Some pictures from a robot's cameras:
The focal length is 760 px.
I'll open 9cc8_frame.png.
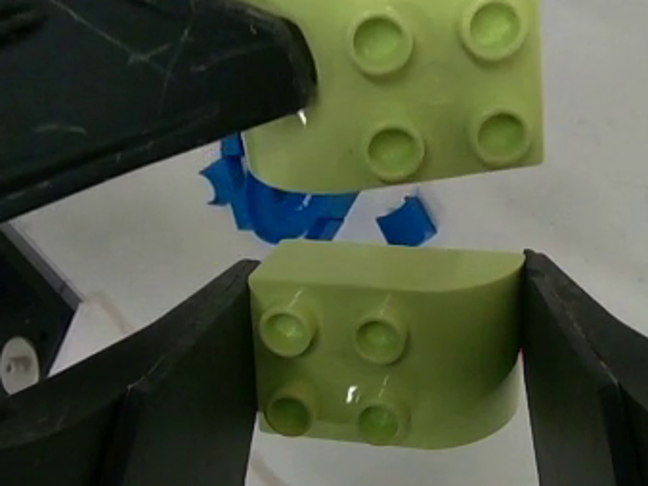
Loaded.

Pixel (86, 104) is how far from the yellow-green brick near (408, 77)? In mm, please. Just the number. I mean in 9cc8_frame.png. 43
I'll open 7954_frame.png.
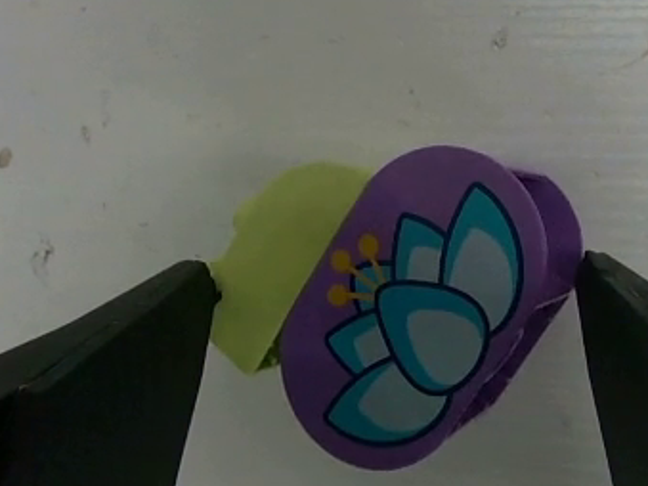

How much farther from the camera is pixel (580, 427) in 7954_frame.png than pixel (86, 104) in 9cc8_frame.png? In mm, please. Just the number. 71
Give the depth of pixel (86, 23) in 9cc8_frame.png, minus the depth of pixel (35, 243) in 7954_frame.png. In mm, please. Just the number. -107
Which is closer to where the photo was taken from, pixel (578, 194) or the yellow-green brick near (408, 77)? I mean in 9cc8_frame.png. yellow-green brick near (408, 77)
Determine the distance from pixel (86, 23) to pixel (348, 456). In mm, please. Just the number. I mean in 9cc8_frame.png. 227
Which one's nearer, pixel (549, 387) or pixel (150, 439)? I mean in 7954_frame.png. pixel (150, 439)
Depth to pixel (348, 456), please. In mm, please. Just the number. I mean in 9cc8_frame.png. 294
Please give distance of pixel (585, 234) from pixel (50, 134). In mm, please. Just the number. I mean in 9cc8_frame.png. 184
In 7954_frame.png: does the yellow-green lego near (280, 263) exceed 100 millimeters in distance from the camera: Yes.
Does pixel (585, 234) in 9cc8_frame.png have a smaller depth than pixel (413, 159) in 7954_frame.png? No.
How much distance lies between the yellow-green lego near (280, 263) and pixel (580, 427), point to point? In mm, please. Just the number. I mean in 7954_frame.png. 81
